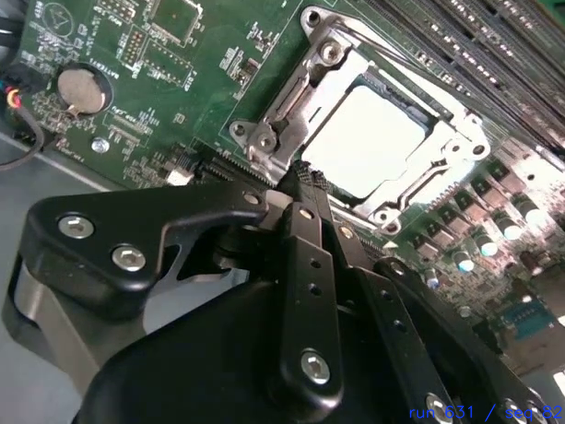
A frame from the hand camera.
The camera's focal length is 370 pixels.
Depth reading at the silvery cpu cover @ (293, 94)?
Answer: That's 150 millimeters.
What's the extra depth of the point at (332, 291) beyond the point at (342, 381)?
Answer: The point at (332, 291) sits 22 millimeters further back.
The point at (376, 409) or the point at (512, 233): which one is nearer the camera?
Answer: Closer: the point at (376, 409)
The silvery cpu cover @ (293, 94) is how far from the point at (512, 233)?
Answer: It comes to 129 millimeters.
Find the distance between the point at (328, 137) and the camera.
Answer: Around 159 millimeters.
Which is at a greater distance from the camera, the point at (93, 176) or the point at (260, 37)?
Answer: The more distant is the point at (93, 176).
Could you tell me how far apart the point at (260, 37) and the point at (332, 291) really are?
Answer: ~108 millimeters
